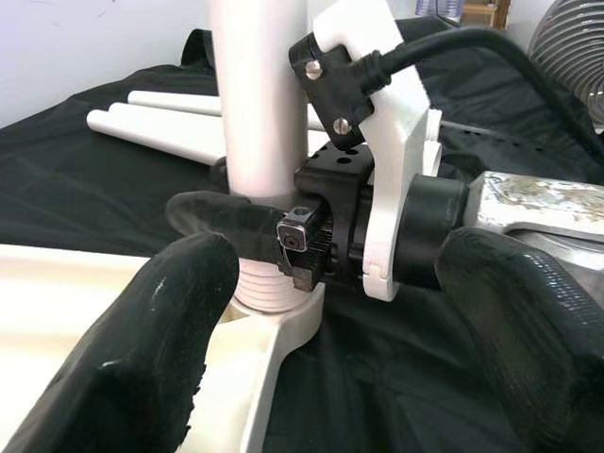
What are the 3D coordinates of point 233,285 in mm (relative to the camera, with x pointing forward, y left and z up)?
(97, 18, -15)

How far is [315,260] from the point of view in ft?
0.50

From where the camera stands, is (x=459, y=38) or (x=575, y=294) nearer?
(x=575, y=294)

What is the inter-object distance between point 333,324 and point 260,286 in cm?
7.3

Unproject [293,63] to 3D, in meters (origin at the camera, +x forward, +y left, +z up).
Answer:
(0.124, 0.004, 0.053)

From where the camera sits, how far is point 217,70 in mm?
142

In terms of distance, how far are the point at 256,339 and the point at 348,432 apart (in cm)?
6.4

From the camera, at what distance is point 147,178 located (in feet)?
1.24

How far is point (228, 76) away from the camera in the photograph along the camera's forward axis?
13.8 cm

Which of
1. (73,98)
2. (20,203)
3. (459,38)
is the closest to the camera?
(459,38)

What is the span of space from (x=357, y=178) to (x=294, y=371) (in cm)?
12.5

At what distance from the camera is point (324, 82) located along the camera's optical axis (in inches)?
4.62

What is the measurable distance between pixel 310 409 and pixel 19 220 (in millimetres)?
297

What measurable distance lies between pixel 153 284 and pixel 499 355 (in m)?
0.07

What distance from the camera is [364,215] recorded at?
0.14m

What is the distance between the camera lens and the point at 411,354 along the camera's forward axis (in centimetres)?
22.0

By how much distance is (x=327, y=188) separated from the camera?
0.15 meters

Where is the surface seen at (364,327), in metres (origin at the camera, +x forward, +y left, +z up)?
(0.235, -0.036, -0.062)

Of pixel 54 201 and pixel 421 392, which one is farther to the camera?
pixel 54 201

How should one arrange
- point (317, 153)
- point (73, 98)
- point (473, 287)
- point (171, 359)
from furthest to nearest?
point (73, 98), point (317, 153), point (473, 287), point (171, 359)

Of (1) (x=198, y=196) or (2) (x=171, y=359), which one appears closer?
(2) (x=171, y=359)

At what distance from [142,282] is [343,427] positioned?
0.517 ft

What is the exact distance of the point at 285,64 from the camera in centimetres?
13.3
